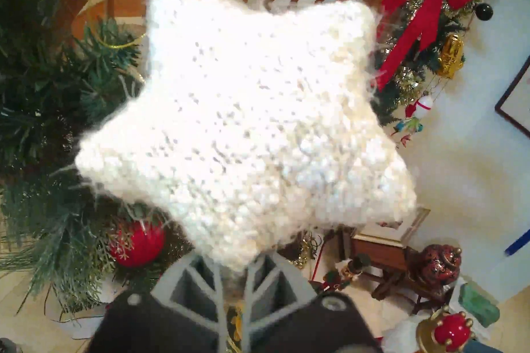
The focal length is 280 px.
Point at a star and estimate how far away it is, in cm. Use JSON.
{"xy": [247, 133], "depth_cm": 7.4}
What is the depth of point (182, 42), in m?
0.08
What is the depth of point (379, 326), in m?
1.35
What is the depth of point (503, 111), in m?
0.92
